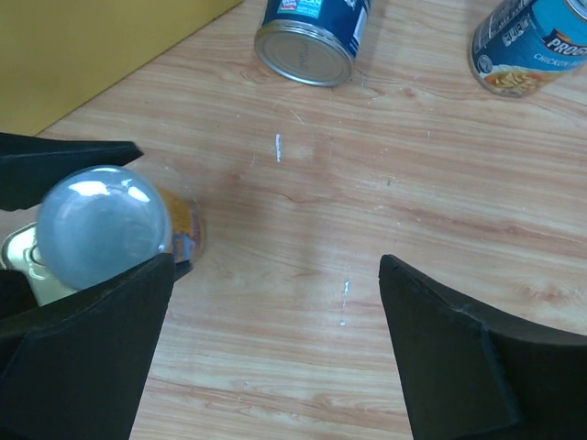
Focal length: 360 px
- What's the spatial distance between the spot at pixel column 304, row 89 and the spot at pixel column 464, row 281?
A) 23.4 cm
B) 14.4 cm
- A)
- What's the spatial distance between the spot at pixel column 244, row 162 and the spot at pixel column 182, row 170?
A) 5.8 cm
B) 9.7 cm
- A)
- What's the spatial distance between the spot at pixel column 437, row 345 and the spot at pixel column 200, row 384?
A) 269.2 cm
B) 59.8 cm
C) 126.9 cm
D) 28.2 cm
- D)
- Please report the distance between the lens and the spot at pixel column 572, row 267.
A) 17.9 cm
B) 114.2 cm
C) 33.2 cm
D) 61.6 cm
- C)
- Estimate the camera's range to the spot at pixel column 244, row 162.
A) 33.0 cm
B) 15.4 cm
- A)
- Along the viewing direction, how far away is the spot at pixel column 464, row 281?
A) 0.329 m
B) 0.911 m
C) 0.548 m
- A)
